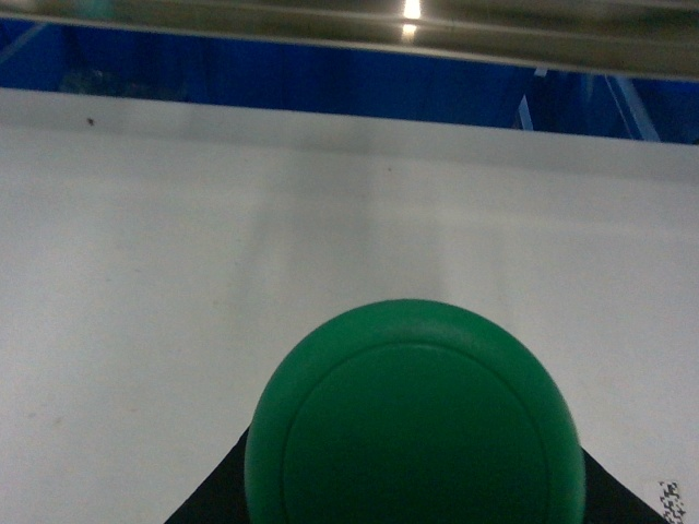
Out of the spot at pixel (338,453) and the spot at pixel (654,272), the one further from the camera is the spot at pixel (654,272).
The spot at pixel (457,361) lies at roughly 0.063 metres from the camera.
The range from the camera to the spot at pixel (395,229) is 0.272 metres.
Straight-line distance, the spot at pixel (496,385) to the spot at pixel (330,153): 0.261 metres.
The z-distance from the camera to the spot at pixel (292,241) is 0.263 metres.
In this image, the depth of the spot at pixel (496,385) is roughly 0.063 metres.
In this image, the depth of the spot at pixel (330,153) is roughly 0.302 metres.
